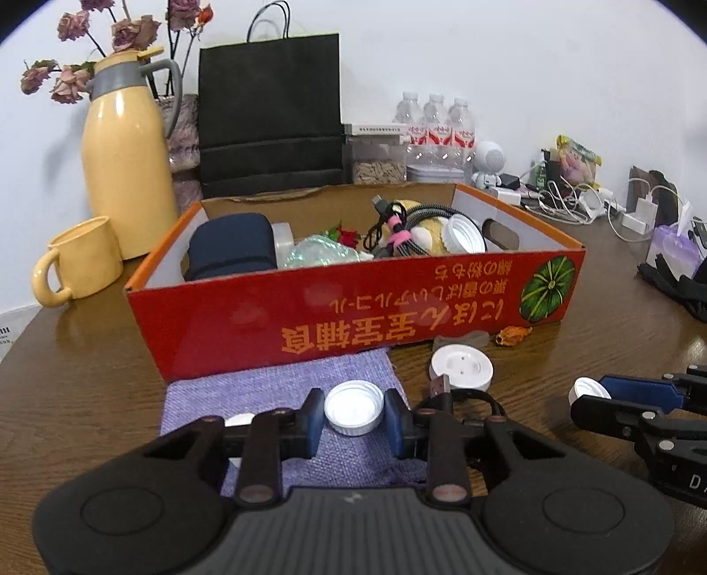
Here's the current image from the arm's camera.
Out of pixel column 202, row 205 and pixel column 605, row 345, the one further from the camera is pixel column 202, row 205.
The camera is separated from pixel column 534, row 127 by 66 cm.
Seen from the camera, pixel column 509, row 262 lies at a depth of 20 cm.
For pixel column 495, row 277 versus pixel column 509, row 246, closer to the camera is pixel column 495, row 277.
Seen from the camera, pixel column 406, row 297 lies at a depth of 19 cm.
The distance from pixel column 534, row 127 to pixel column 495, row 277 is 76 cm.
